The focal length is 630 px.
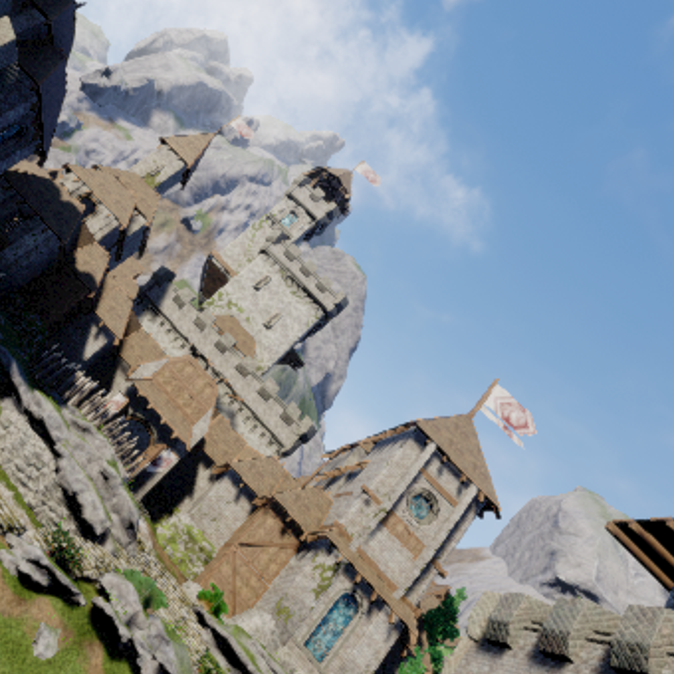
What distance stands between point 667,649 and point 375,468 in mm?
24185

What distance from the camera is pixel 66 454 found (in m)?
32.5

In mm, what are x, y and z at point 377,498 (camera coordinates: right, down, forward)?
(1922, 9165, 41241)

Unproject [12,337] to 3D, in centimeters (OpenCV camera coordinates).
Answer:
(-1820, 13, 3354)

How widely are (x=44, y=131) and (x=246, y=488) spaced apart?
2643 centimetres

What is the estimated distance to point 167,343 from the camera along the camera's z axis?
2361 inches

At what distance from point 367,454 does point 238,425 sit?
662 inches

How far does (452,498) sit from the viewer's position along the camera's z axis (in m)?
42.8

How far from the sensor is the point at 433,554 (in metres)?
41.0

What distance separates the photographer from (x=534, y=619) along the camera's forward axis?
2542 cm

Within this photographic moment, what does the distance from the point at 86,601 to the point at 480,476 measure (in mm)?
25912

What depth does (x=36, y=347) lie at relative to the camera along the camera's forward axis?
38.9 m

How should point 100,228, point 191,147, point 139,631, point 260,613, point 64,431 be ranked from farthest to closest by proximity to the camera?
1. point 191,147
2. point 100,228
3. point 260,613
4. point 64,431
5. point 139,631

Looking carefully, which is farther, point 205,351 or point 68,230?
point 205,351

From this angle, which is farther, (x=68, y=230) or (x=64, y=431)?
(x=68, y=230)

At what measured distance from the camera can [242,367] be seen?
61.3 meters

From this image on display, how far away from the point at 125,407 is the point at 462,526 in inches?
870

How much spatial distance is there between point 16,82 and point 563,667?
31236 millimetres

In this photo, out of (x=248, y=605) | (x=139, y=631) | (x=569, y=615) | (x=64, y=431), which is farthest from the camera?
(x=248, y=605)

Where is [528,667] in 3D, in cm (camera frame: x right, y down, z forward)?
(560, 1001, 2372)

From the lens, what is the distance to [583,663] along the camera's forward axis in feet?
72.3

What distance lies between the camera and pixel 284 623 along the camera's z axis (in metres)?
37.0

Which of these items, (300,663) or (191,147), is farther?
(191,147)
